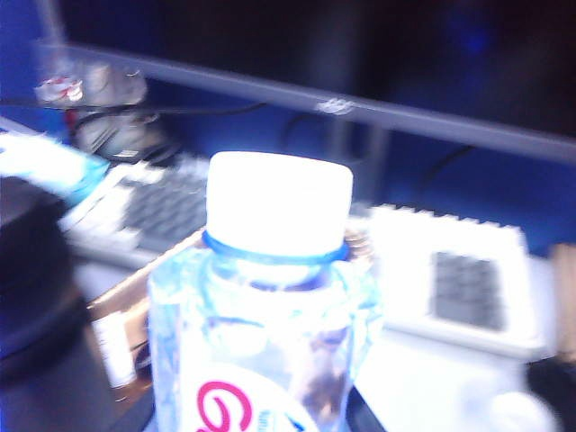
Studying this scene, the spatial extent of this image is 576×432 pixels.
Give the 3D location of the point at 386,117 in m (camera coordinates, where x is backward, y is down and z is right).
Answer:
(-0.333, -0.079, 0.076)

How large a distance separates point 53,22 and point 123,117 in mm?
124

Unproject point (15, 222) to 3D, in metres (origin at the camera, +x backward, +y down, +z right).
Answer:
(-0.116, 0.002, -0.078)

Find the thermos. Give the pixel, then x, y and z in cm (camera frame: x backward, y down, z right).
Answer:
(37,307), at (-12.8, 2.9, -8.0)

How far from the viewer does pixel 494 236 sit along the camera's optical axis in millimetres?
411

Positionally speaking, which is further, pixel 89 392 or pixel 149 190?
pixel 149 190

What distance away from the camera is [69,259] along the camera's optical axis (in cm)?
13.9

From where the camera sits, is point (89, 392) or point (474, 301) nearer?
point (89, 392)

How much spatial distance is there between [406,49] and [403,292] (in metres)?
0.200

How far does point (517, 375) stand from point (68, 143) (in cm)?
57.7

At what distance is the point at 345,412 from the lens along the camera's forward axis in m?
0.084

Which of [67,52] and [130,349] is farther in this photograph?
[67,52]

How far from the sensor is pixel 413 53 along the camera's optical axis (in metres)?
0.307

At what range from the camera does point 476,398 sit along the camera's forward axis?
12.55 inches

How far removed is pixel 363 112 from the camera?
0.337 metres

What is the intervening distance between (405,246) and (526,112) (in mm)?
158

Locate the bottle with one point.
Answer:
(265, 341)

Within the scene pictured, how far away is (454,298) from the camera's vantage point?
358 mm

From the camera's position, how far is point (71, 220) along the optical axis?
16.68 inches
